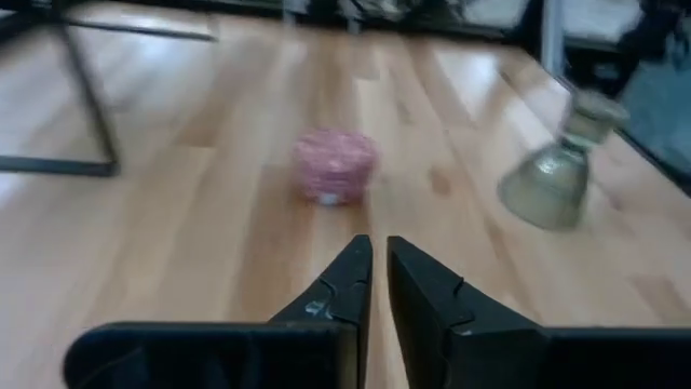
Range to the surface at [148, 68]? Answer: Roughly 15.6 inches from the viewpoint.
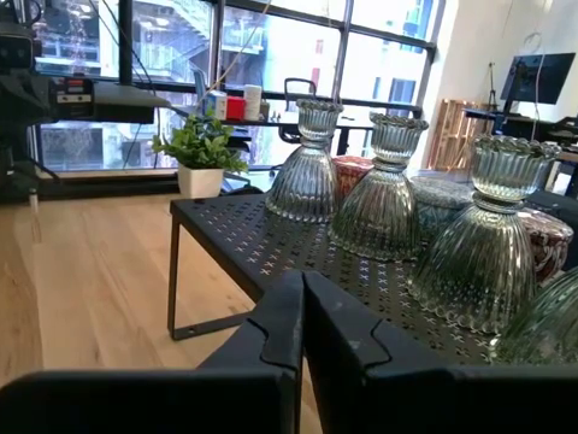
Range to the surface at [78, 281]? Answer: Roughly 17.0 inches from the viewpoint.
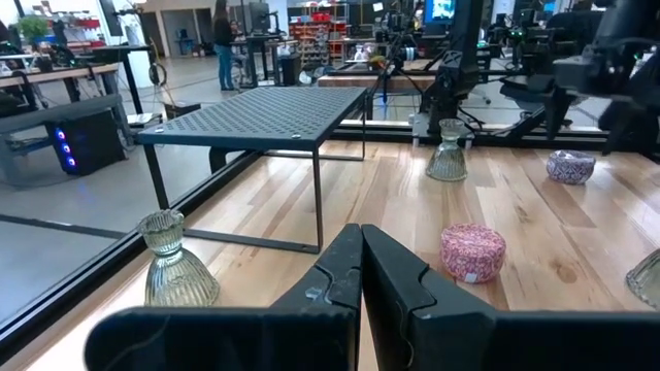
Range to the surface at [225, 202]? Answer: Roughly 20.1 inches from the viewpoint.
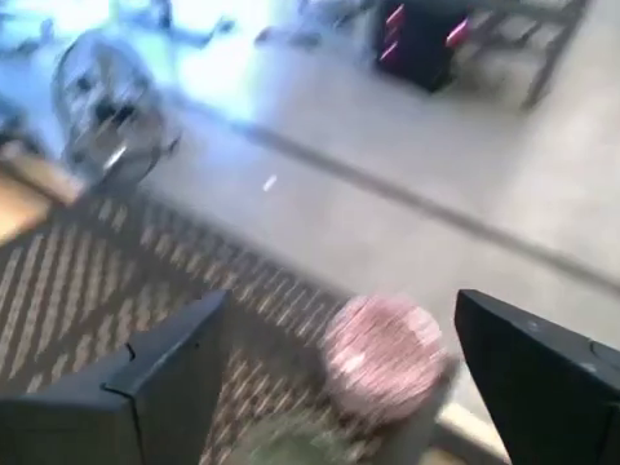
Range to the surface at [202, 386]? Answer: Roughly 3.3 inches from the viewpoint.
